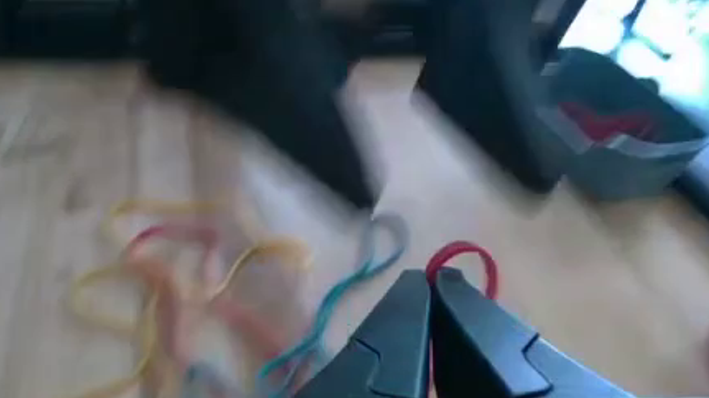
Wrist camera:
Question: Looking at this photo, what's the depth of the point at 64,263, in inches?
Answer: 12.0 inches

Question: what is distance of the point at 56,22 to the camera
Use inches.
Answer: 18.3 inches

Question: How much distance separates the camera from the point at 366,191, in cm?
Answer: 10.2 centimeters

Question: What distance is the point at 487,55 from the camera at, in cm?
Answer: 13.9 centimeters

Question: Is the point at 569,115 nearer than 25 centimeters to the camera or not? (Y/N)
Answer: N

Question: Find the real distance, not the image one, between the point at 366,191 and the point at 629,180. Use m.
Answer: 0.346 meters

